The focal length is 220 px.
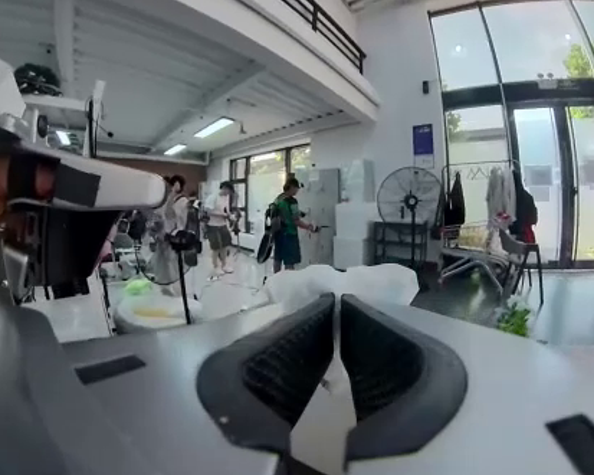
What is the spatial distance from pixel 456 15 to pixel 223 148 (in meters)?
6.299

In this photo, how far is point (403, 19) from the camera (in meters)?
2.226

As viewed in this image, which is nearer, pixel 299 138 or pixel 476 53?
pixel 476 53

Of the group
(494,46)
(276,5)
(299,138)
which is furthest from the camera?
(299,138)

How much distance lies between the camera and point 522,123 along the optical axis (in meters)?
1.702

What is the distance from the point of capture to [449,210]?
2.393 metres

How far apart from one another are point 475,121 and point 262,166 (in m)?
4.668

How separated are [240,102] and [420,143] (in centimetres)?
280.9

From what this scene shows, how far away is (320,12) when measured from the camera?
191.1cm

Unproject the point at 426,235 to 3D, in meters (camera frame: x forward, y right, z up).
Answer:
(2.707, 1.779, -0.025)

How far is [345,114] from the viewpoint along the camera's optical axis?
3.259 metres

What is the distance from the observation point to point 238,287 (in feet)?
11.067

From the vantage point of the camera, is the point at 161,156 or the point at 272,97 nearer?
the point at 272,97

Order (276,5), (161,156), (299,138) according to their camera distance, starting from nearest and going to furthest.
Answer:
(276,5)
(299,138)
(161,156)

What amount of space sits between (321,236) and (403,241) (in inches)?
50.10

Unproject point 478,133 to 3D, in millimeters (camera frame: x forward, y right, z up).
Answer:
(2143, 2507, 1381)

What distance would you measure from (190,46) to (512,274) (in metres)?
4.334

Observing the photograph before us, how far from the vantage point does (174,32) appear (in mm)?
1353

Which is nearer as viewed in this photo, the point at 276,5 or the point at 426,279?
the point at 276,5

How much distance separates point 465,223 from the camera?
2336 mm

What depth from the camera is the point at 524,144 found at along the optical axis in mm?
1773

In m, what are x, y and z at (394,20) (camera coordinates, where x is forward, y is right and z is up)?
(2.327, 1.533, 3.668)

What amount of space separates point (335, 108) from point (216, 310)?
343.4cm
